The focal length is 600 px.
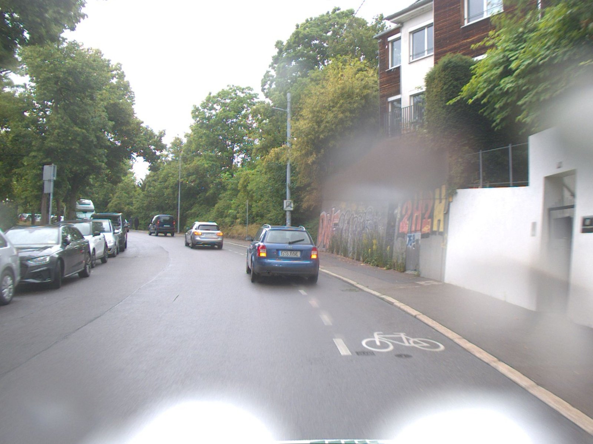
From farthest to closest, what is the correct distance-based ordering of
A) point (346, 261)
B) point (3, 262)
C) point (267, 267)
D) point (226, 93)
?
point (226, 93), point (346, 261), point (267, 267), point (3, 262)

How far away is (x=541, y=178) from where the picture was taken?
10.5 metres

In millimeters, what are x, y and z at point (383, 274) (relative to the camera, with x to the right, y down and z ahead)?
(2568, 1480, 17494)

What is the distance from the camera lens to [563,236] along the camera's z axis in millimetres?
9715

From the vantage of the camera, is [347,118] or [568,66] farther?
[347,118]

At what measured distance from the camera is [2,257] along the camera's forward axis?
36.4 ft

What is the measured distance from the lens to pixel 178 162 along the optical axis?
233 feet

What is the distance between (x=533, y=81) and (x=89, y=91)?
20919 millimetres

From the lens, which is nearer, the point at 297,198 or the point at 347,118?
the point at 347,118

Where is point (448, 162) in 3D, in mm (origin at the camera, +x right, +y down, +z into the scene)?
(3889, -1454, 15115)

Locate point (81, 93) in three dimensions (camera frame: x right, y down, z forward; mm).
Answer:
(-9880, -5650, 28079)

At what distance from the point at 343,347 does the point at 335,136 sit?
23.7 meters

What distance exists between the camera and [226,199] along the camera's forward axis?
54.3 meters

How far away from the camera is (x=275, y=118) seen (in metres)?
39.9

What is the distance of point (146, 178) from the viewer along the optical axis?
78.5 m

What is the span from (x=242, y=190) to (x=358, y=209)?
2520 cm

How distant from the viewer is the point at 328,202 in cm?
3003

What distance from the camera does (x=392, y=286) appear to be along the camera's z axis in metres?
14.4

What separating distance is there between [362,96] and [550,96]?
65.5ft

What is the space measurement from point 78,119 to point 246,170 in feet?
90.1

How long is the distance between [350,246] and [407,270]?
7.35 m

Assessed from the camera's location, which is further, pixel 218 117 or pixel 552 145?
pixel 218 117

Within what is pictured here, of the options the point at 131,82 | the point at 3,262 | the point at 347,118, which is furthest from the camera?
the point at 131,82
